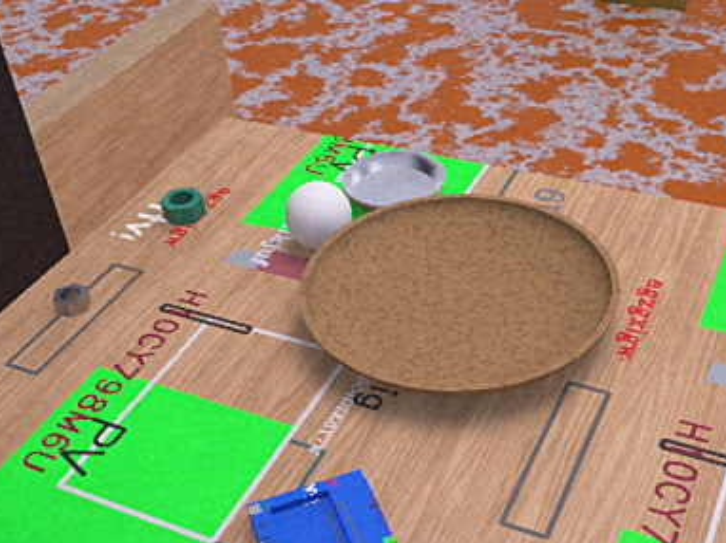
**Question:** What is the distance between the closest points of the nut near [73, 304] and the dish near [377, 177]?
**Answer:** 18 centimeters

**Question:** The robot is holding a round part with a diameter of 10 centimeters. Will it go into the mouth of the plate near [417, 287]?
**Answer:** yes

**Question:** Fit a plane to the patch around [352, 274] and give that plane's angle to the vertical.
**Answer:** 67 degrees

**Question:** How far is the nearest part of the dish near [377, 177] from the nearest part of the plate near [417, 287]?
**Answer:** 1 centimeter

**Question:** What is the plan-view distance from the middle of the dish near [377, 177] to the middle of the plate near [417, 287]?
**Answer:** 14 centimeters

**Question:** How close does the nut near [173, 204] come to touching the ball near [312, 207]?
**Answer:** 7 centimeters

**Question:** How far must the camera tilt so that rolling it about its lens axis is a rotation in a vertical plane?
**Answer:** 37 degrees

